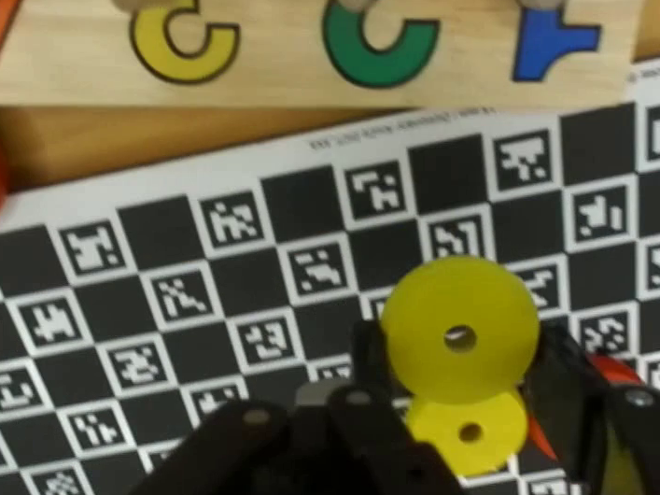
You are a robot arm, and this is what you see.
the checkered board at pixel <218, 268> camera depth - 193mm
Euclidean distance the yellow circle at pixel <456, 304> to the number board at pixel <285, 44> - 71mm
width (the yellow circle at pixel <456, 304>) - 35mm
